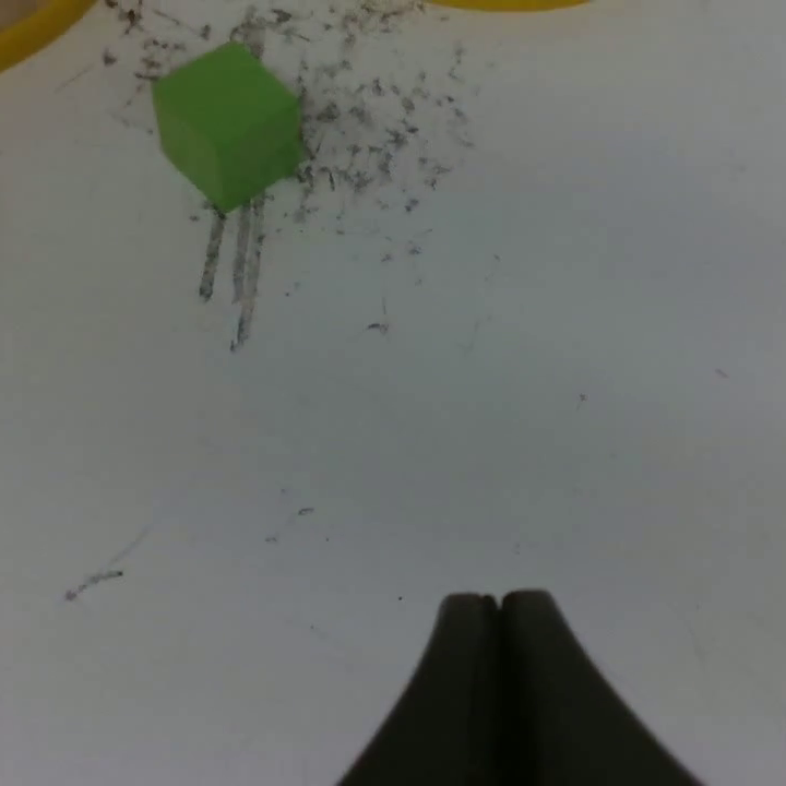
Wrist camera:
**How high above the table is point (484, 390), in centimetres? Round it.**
0 cm

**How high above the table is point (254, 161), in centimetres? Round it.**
2 cm

